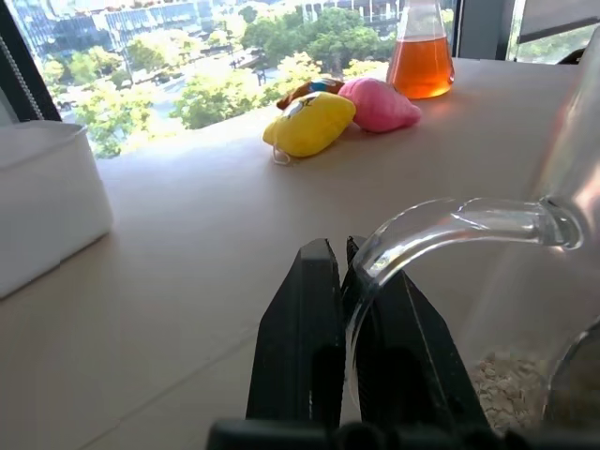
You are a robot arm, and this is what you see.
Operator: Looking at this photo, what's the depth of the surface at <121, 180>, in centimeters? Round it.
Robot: 45
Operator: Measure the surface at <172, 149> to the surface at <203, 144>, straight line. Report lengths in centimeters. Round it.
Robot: 4
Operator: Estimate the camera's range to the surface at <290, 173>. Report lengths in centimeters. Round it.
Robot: 40
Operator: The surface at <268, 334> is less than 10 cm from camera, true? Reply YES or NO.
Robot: YES.
